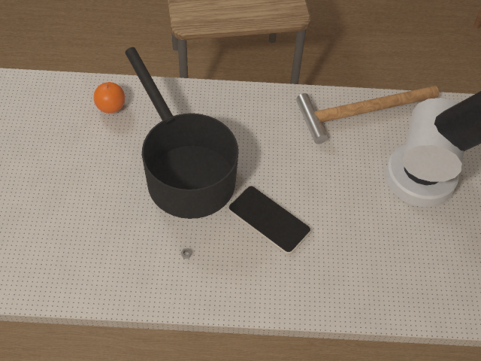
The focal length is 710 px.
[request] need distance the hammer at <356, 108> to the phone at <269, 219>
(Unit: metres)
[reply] Approximately 0.31 meters.
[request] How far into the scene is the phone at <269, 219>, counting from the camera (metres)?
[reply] Approximately 1.28 meters.
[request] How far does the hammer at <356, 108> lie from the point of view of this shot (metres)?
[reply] Approximately 1.41 meters.
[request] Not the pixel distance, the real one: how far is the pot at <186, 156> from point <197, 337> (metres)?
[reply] Approximately 0.91 meters.
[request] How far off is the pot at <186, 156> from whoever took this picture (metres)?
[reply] Approximately 1.36 meters.
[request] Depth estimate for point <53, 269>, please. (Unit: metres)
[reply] Approximately 1.22 meters.
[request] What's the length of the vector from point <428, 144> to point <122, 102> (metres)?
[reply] Approximately 0.59 meters.
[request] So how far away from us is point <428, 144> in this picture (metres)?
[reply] Approximately 1.19 meters.
